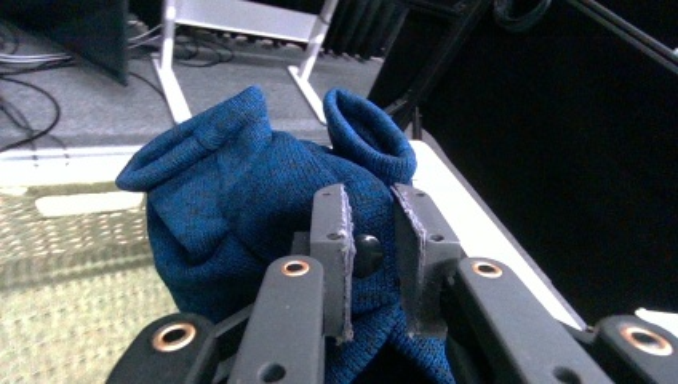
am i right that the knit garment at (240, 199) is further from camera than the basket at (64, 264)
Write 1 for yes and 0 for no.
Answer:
0
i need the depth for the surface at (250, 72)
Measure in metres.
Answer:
Roughly 1.948 m.
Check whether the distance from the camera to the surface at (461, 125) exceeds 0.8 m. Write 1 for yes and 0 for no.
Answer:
1
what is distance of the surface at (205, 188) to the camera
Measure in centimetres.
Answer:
About 15.5 cm.
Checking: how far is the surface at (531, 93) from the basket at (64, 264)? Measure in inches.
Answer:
Close to 61.4 in.
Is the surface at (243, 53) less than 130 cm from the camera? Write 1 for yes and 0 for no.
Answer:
0
